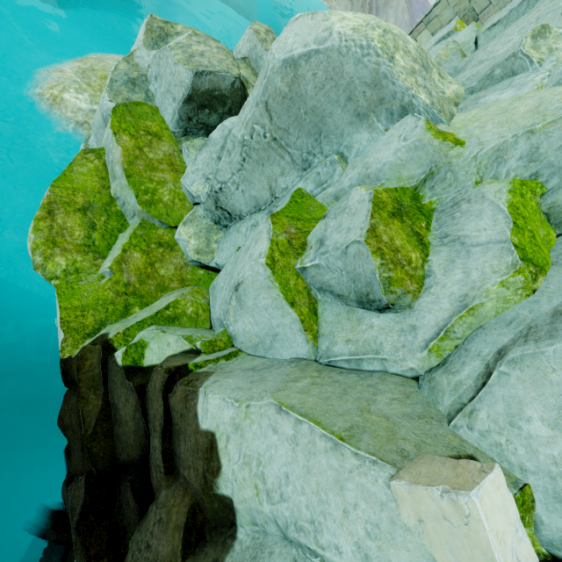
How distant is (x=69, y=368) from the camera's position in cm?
521

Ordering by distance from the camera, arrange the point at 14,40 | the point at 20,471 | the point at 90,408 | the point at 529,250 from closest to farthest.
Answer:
the point at 529,250
the point at 90,408
the point at 20,471
the point at 14,40

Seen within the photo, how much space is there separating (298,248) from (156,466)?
3.39 m

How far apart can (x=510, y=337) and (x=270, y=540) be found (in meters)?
2.63

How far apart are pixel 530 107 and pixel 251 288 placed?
13.3 ft

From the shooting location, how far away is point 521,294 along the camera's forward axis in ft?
8.43

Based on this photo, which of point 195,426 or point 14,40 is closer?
point 195,426

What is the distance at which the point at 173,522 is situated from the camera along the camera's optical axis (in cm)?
301

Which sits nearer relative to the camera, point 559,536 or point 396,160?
point 559,536

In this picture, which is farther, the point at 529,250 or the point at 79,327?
the point at 79,327

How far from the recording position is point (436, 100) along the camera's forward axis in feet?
13.7

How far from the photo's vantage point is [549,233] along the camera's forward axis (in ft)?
10.6

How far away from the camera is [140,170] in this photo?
6.57 metres

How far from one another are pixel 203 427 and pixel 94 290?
4.15 meters

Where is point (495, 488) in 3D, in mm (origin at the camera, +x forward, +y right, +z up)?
(1391, 1063, -1028)

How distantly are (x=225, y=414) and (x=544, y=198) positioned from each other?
4.35 m

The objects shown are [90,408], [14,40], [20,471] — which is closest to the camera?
[90,408]

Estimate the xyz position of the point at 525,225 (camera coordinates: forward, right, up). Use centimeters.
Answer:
(282, 246, 56)

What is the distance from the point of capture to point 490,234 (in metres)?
2.91

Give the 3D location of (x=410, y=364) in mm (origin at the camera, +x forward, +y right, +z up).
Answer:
(2863, 1320, -855)

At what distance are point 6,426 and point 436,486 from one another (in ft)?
30.0

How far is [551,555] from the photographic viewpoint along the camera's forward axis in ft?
5.06

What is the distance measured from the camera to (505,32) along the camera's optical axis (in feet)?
20.8
